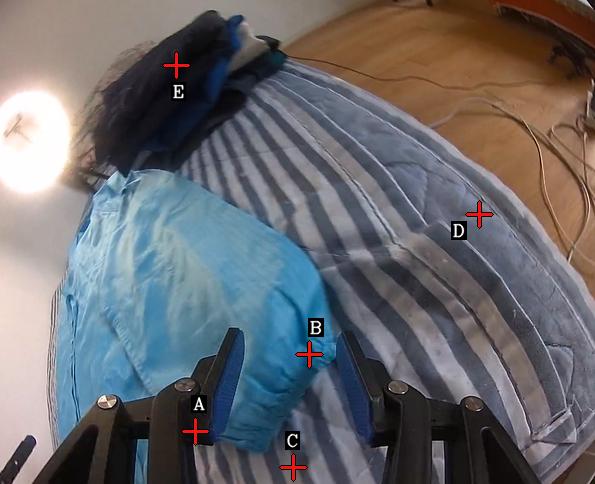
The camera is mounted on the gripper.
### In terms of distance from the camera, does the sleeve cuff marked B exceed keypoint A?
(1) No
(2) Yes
(2) Yes

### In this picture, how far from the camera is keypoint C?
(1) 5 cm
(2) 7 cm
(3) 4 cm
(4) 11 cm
(4) 11 cm

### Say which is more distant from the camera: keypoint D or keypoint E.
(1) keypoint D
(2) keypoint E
(2) keypoint E

